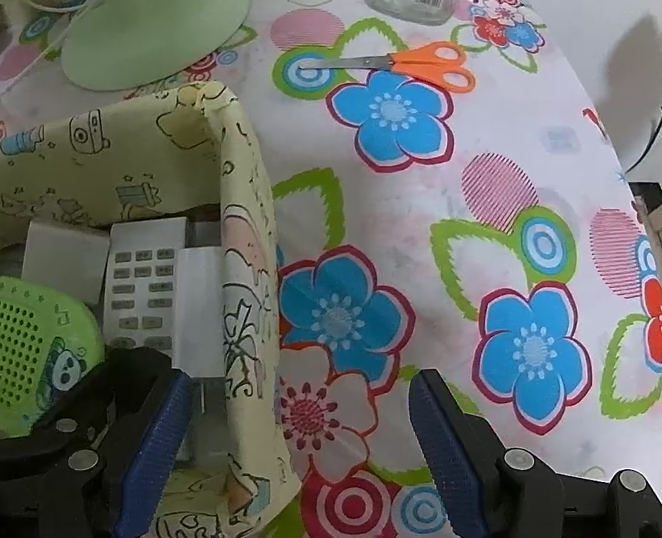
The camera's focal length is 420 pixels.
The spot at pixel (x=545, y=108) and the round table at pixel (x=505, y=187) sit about 3.6 inches from each other.
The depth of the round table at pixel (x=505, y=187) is 9.6 inches.
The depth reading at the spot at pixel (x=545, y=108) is 10.6 inches.
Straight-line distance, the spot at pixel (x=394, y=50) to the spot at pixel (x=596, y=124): 6.7 inches.
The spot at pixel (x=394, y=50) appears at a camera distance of 11.0 inches.
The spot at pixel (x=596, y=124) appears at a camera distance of 10.5 inches.
